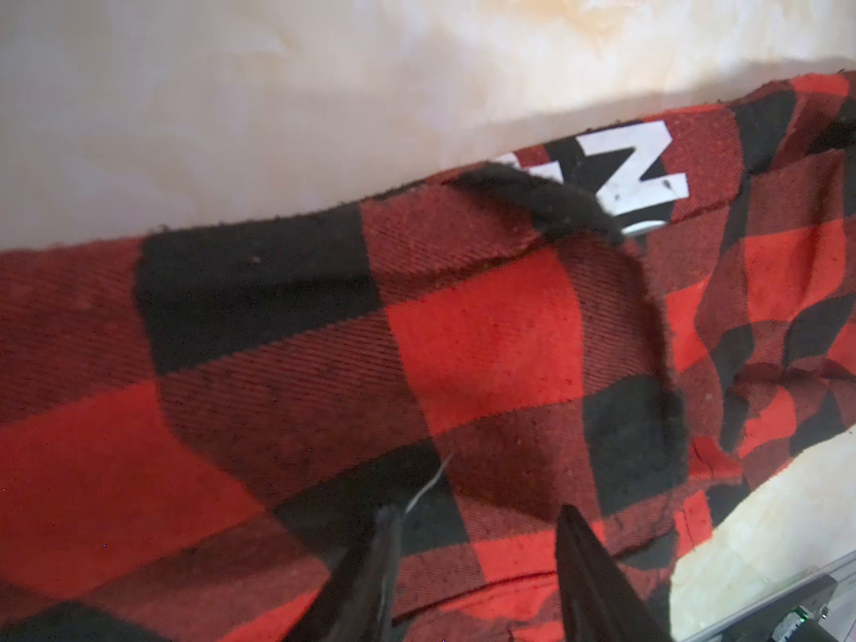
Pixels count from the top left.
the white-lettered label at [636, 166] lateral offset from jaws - Right by 5.2 cm.
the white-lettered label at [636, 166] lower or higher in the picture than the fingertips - Higher.
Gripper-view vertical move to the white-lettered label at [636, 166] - Up.
